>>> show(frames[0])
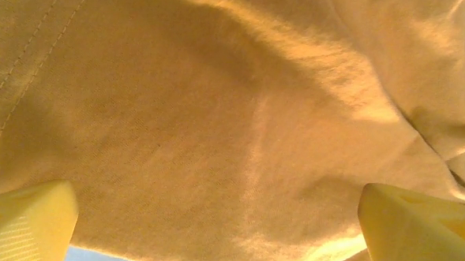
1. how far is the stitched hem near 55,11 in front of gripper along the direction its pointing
2.8cm
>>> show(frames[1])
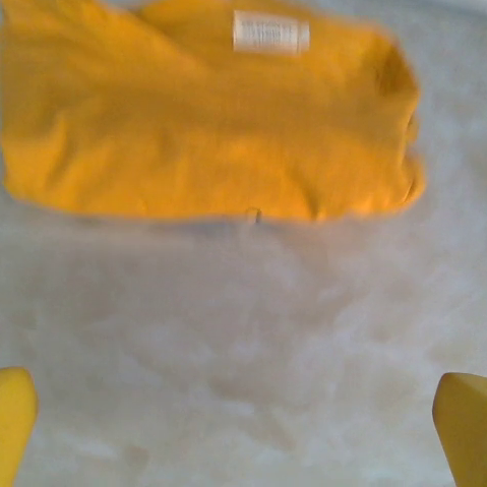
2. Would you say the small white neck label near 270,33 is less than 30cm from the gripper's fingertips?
yes
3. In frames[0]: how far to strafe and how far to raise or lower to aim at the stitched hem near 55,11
left 5.1cm and up 5.0cm
